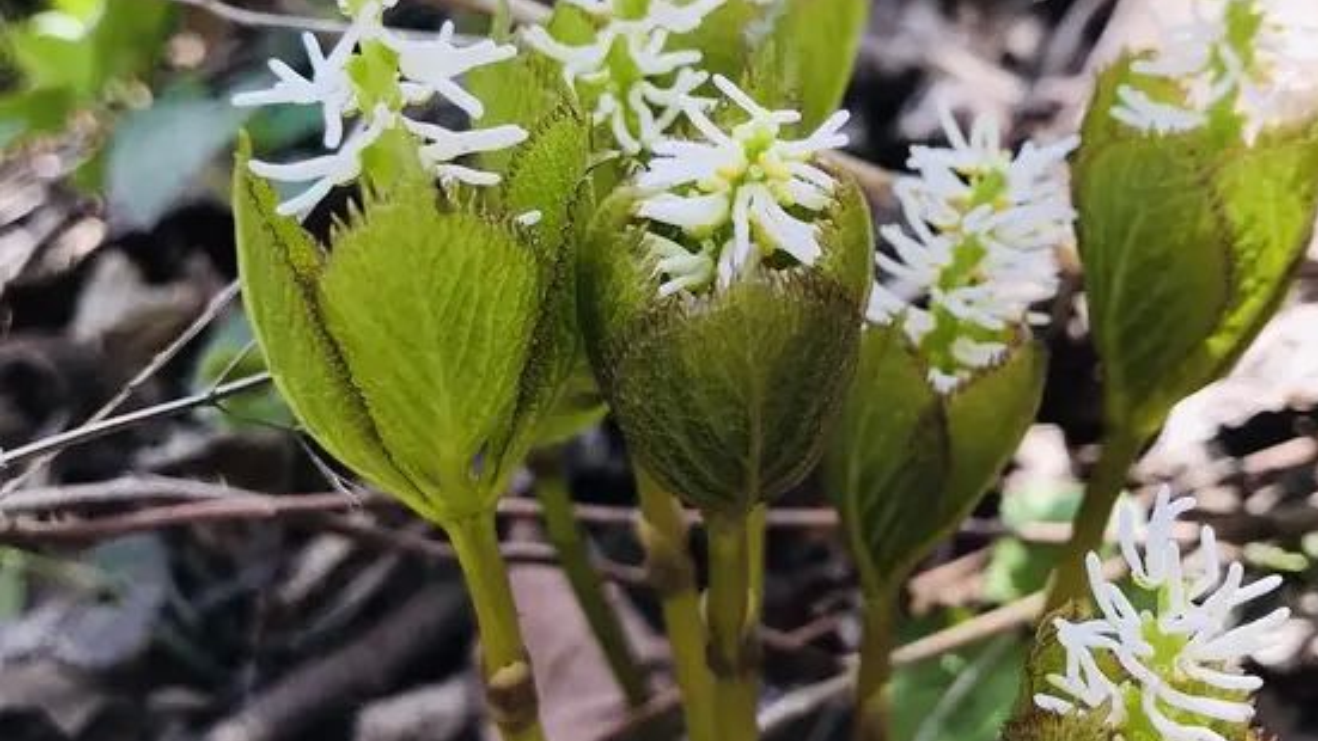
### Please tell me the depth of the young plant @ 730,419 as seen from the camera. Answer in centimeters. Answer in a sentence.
The distance between the lens and the young plant @ 730,419 is 18.0cm.

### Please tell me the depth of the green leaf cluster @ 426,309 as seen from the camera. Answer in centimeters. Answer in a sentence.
The distance between the lens and the green leaf cluster @ 426,309 is 17.6cm.

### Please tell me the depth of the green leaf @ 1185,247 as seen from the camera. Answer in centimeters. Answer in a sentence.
The distance between the lens and the green leaf @ 1185,247 is 20.5cm.

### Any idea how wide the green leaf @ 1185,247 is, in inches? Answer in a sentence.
Measured across, the green leaf @ 1185,247 comes to 0.7in.

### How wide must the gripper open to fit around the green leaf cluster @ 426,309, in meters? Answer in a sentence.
The true width of the green leaf cluster @ 426,309 is 0.025m.

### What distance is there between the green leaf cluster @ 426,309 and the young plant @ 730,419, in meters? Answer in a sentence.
The green leaf cluster @ 426,309 and the young plant @ 730,419 are 0.021m apart.

